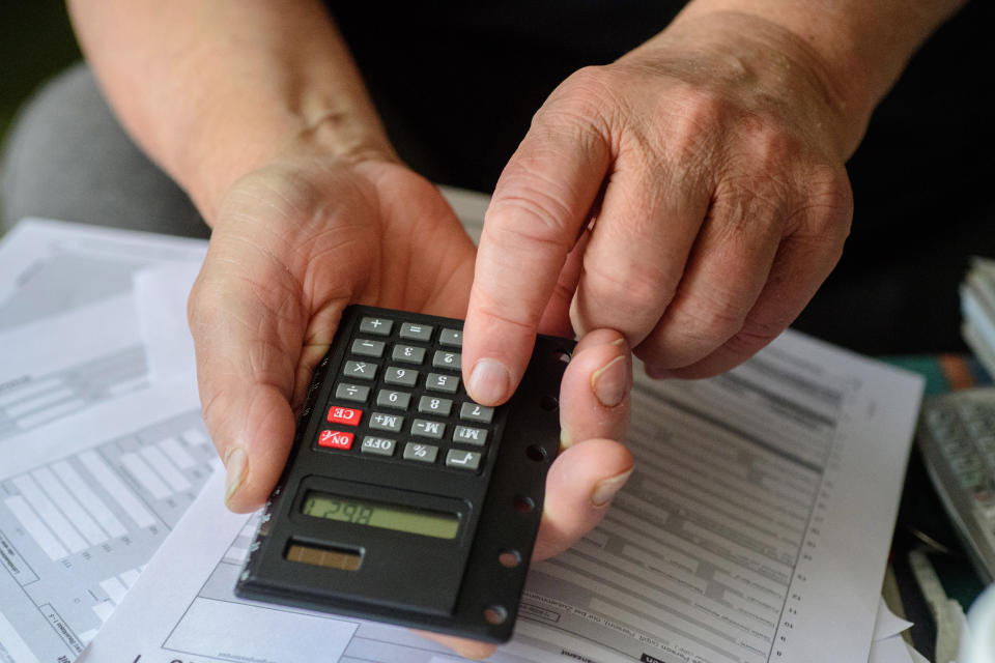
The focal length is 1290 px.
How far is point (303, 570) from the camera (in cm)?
36.4
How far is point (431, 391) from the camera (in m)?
0.41
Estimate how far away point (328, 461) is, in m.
0.39
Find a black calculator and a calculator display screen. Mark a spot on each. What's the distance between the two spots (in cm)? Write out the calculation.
Black calculator: pixel (409, 483), depth ≈ 38.5 cm
Calculator display screen: pixel (381, 515), depth ≈ 37.8 cm
Gap in the image plane ≈ 1.2 cm
Depth gap = 38.5 − 37.8 = 0.7 cm
Distance = √(gap in the image plane² + depth gap²) = √(1.2² + 0.7²) = 1.4 cm
